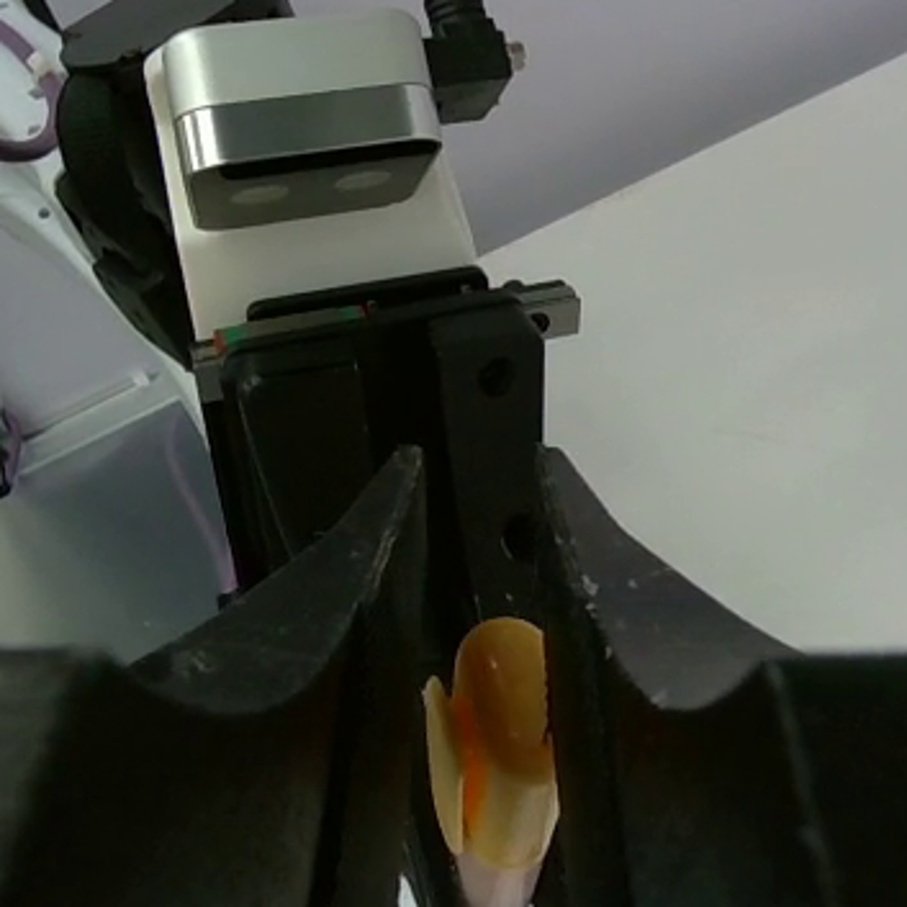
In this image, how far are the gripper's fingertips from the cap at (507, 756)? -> Roughly 3.9 cm.
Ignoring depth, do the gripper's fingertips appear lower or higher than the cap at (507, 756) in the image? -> Higher.
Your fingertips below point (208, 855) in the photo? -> No.
